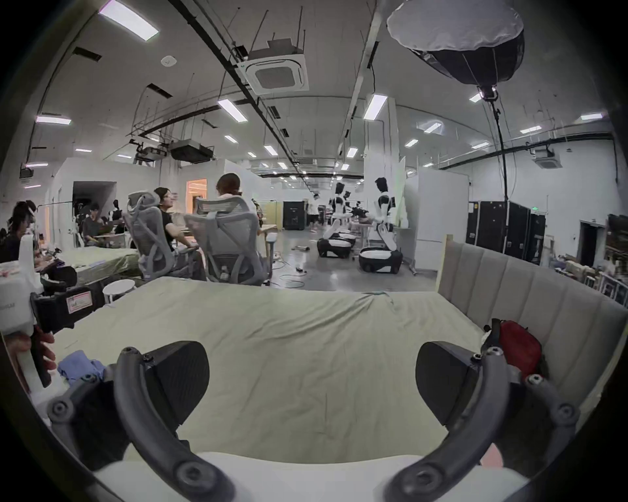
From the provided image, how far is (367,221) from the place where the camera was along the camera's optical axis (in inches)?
139.28

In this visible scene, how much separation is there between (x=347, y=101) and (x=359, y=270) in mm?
5671

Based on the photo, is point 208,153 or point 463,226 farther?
point 208,153

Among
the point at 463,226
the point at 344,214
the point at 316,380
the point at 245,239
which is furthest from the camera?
the point at 344,214

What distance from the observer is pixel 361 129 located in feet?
19.11

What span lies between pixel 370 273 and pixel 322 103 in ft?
19.40

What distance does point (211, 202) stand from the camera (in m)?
0.99

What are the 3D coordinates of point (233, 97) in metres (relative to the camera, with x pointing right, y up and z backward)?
(-2.220, 4.231, -3.626)

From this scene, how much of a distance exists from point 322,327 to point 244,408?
1.454 feet

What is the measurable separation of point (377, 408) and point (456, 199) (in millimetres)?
3289

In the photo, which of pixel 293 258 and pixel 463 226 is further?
pixel 293 258

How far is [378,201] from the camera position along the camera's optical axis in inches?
105.64

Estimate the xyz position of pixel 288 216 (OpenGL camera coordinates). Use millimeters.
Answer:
(-1021, 1374, -7273)

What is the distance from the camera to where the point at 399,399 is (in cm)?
35.9

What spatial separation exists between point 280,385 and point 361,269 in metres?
2.76

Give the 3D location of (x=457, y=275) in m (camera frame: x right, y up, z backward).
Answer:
(0.787, -0.134, -0.821)

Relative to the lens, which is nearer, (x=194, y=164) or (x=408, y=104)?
(x=408, y=104)

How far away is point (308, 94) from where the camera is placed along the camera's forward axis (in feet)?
15.25

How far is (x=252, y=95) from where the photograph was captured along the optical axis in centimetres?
324.0

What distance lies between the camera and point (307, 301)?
3.089 ft

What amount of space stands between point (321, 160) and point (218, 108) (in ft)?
16.48

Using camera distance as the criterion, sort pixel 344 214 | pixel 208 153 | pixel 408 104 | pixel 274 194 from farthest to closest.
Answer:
pixel 274 194 > pixel 208 153 > pixel 408 104 > pixel 344 214

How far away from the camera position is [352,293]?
3.426 feet
